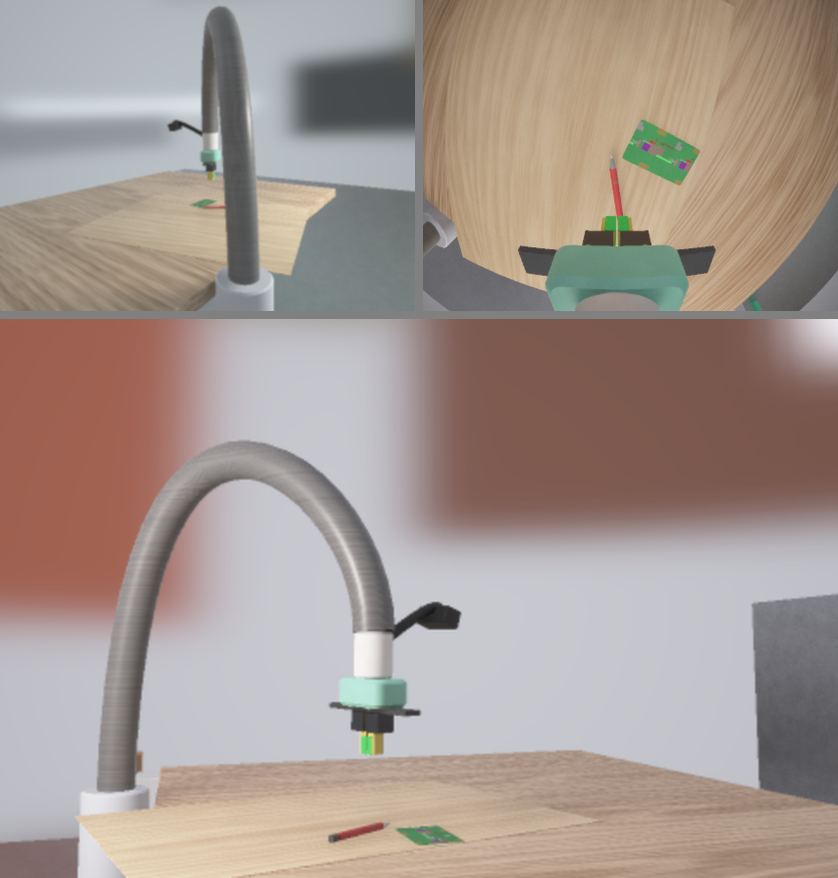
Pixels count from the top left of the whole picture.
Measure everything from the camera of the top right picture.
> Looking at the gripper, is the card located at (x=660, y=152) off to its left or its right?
Right, I think.
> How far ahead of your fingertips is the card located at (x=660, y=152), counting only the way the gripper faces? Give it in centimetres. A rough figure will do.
Still 9 centimetres.
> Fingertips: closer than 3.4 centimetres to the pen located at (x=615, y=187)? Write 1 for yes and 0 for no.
0
